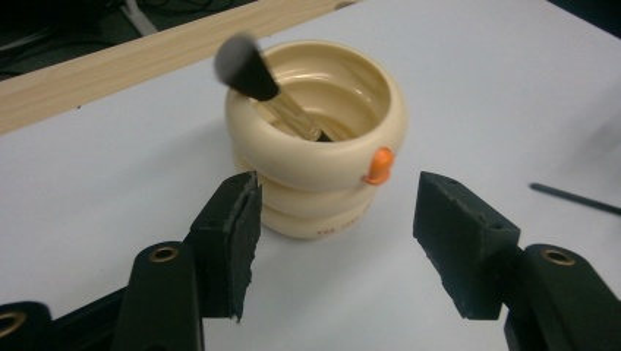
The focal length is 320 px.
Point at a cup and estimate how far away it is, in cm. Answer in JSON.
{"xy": [322, 179], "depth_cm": 15.7}
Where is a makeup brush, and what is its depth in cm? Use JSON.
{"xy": [242, 72], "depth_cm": 13.6}
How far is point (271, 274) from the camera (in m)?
0.21
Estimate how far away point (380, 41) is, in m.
0.36
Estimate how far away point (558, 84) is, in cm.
35.3
